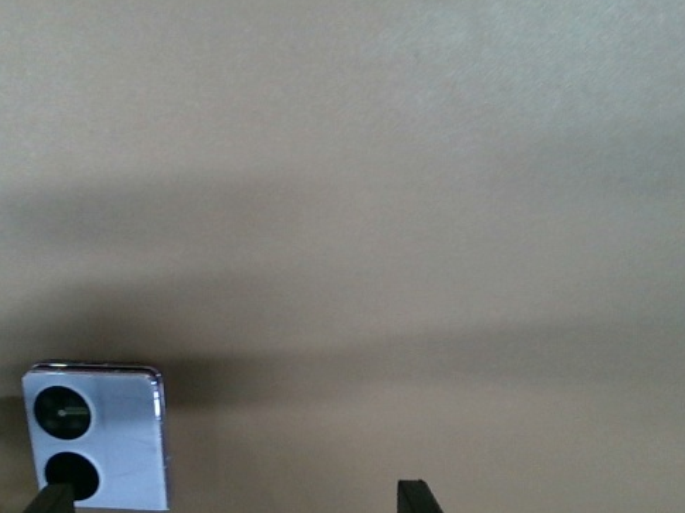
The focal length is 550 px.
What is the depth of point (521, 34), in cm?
23.4
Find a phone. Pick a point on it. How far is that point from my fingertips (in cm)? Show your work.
Where the fingertips would meet: pixel (237, 491), depth ≈ 16.4 cm
Phone: pixel (95, 416), depth ≈ 28.6 cm
Ahead = object depth − fingertip depth = 28.6 − 16.4 = 12.2 cm
Right of the fingertips ≈ -8.3 cm
Down from the fingertips ≈ 0.6 cm
Straight-line distance = √(ahead² + right² + down²) = √(12.2² + (-8.3)² + 0.6²) = 14.8 cm
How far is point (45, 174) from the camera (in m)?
0.269
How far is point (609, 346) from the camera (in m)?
0.271
